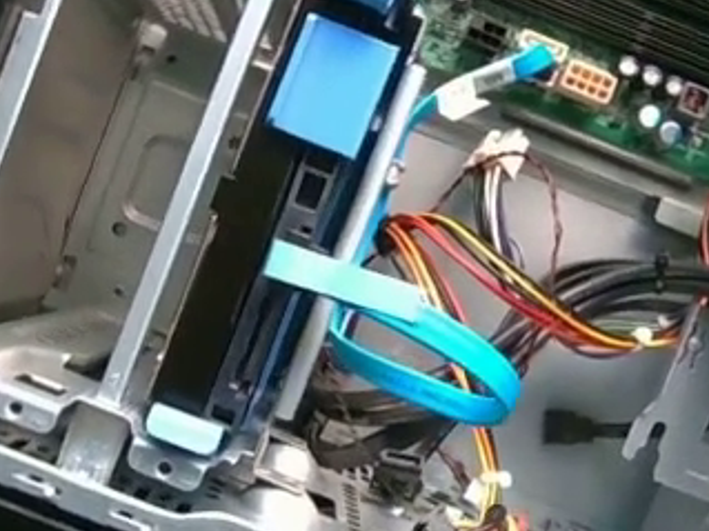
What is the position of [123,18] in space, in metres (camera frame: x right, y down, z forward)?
(-0.082, -0.087, 0.309)

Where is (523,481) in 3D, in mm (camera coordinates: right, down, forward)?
(68, 87, 355)

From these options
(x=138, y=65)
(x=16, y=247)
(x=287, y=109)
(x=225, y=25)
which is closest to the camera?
(x=287, y=109)

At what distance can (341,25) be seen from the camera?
19.6cm

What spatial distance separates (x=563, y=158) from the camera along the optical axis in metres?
0.35

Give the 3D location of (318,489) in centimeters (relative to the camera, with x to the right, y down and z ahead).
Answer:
(-1.2, 7.3, 28.1)

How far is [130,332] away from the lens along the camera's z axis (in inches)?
7.73

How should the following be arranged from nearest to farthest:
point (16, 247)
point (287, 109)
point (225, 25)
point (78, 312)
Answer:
1. point (287, 109)
2. point (16, 247)
3. point (225, 25)
4. point (78, 312)

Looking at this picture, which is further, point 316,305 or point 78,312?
point 78,312

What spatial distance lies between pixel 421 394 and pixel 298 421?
81 mm

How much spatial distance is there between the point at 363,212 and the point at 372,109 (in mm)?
24

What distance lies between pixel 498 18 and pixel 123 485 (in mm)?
225

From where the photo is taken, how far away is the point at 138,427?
0.641 ft

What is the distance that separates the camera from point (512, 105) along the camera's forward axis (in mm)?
344

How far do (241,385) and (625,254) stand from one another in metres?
0.21

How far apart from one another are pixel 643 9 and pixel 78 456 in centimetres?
25.8

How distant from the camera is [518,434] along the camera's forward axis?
35.6 centimetres

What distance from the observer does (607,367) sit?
35.6 centimetres

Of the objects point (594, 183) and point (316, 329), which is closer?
point (316, 329)

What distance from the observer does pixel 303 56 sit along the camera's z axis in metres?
0.19

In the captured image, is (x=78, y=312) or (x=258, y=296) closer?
(x=258, y=296)

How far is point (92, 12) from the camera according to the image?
27.6 centimetres

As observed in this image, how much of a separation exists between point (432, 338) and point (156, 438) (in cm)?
6.4
